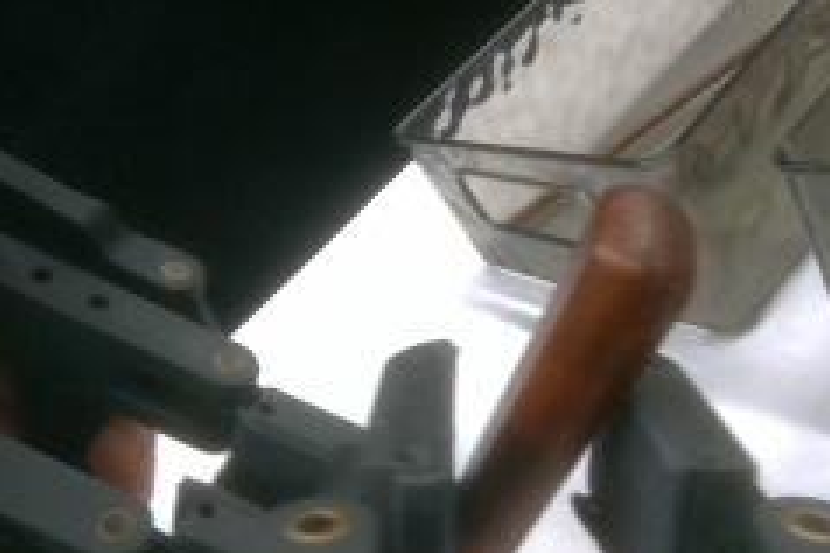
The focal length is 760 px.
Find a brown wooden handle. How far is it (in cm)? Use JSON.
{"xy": [621, 295], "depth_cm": 7.1}
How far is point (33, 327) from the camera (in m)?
0.128
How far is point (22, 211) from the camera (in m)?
0.132
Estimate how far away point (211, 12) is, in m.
0.956
